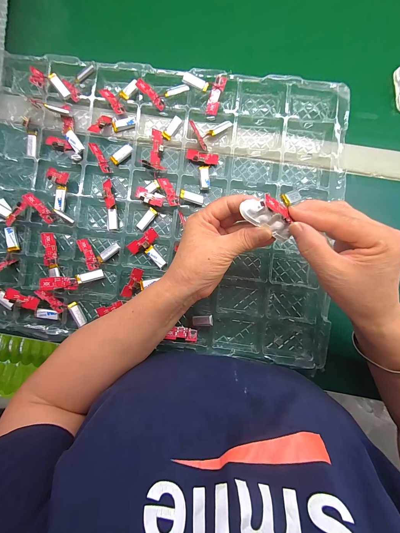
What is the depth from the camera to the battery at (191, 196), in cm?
31.0
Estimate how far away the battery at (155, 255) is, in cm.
31.4
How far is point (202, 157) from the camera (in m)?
0.31
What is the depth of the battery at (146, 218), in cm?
31.6
